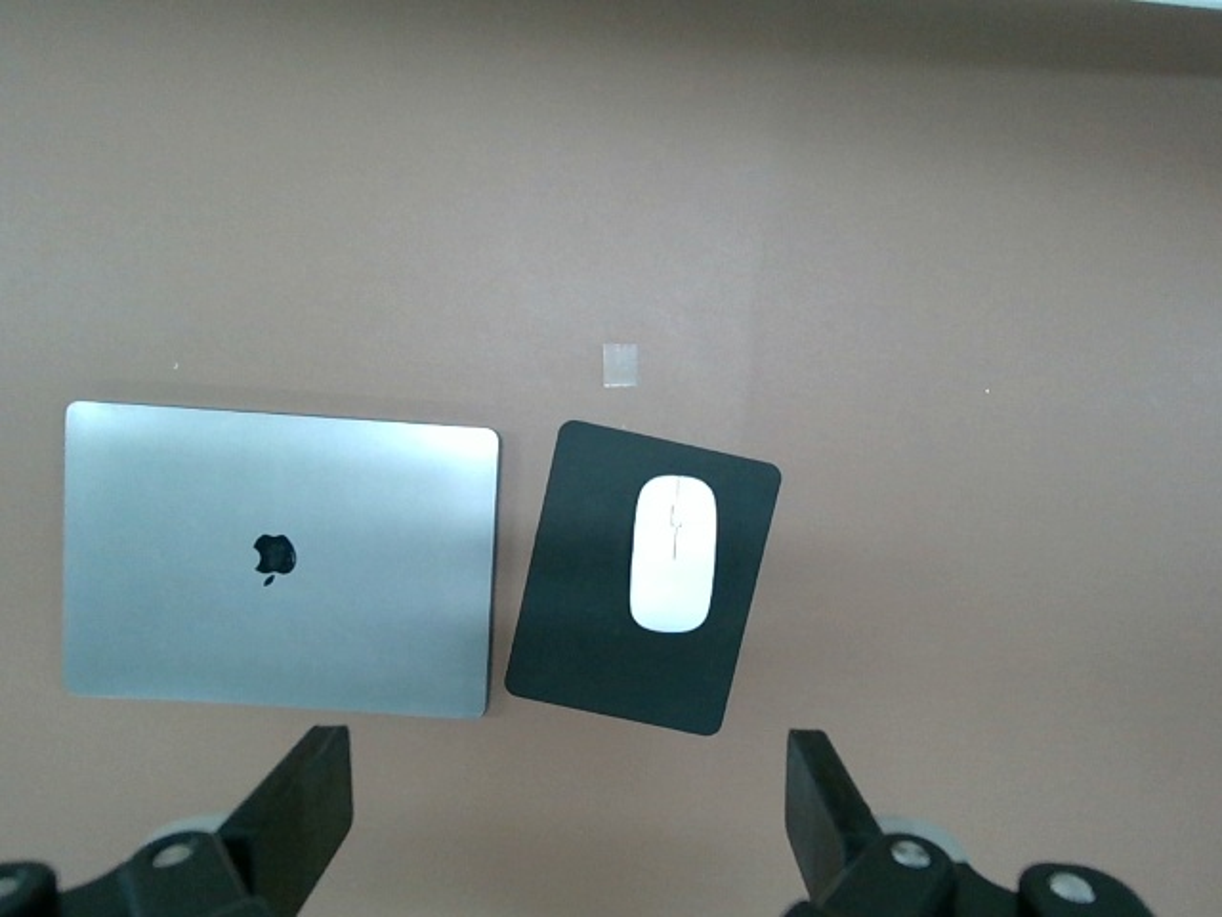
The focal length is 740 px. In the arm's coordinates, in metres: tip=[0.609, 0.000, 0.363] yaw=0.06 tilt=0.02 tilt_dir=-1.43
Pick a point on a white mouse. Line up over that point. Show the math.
White mouse: pixel (676, 507)
Going straight down, the gripper lands at: (602, 500)
Offset right in the picture ≈ 0.052 m
Offset up in the picture ≈ -0.004 m
Picture right, in the arm's axes = (cos(yaw), sin(yaw)) = (cos(0.06), sin(0.06)) = (0.998, 0.060)
Picture up, in the arm's axes = (-sin(yaw), cos(yaw)) = (-0.060, 0.998)
Move = offset right × picture right + offset up × picture up = 0.052 × (0.998, 0.060) + (-0.004) × (-0.060, 0.998) = (0.052, -0.001) m
New position = tip + move = (0.609, 0.000) + (0.052, -0.001) = (0.661, -0.001) m
Length of the move = √(0.052² + (-0.001)²) = 0.052 m
Lined up before moving (within 0.02 m)? 0.052 ≥ 0.02, so no
